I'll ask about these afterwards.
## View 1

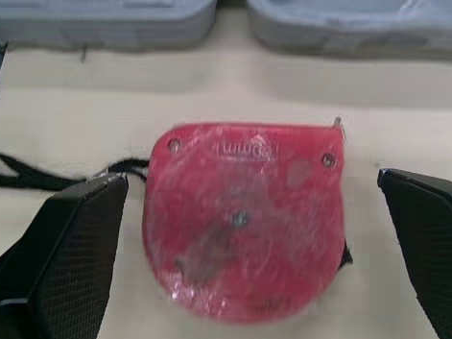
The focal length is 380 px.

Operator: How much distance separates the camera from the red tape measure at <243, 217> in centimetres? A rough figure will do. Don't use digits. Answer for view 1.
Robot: ten centimetres
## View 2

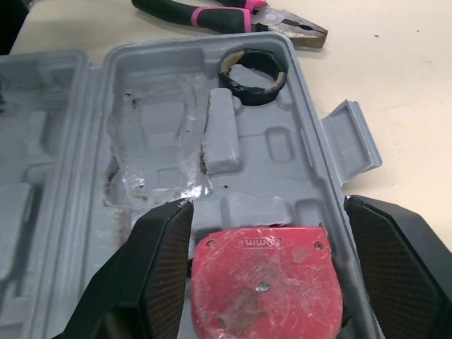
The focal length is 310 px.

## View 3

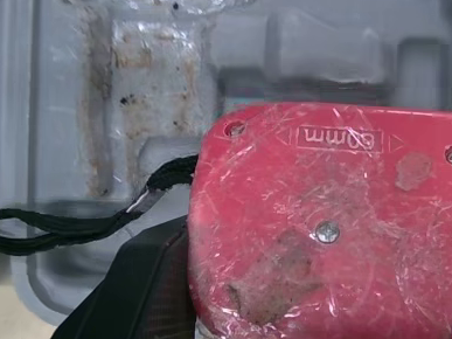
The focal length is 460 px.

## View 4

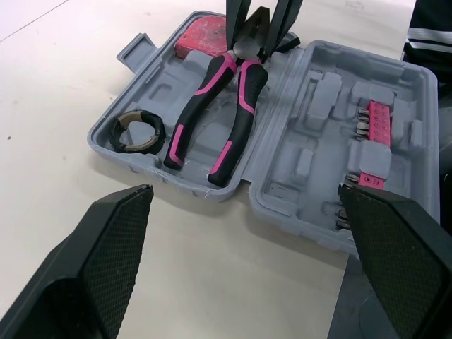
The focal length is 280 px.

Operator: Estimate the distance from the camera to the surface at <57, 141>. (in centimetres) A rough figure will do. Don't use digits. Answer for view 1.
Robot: twelve centimetres
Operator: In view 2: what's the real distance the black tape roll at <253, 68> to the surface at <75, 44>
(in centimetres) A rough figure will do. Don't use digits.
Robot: fourteen centimetres
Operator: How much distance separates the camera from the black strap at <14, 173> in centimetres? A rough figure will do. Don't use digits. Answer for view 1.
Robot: twelve centimetres
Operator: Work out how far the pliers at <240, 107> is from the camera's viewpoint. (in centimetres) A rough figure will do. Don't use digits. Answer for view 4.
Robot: twenty-one centimetres
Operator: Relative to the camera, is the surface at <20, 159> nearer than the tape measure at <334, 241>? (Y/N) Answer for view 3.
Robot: N
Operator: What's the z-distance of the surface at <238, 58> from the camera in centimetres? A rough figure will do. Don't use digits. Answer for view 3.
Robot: thirteen centimetres
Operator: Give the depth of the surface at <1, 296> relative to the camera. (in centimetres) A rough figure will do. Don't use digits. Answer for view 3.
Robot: fourteen centimetres
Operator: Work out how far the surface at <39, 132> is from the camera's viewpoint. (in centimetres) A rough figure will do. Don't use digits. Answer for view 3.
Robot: thirteen centimetres
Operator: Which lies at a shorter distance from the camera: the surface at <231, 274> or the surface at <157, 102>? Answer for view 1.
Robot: the surface at <231, 274>
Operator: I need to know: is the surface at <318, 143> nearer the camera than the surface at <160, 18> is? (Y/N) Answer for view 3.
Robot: Y
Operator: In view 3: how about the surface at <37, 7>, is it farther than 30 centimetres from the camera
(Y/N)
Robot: N
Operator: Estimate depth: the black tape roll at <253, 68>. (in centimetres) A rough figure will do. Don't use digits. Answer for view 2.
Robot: twenty-one centimetres
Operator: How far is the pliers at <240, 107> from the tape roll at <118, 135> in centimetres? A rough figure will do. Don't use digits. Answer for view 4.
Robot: ten centimetres
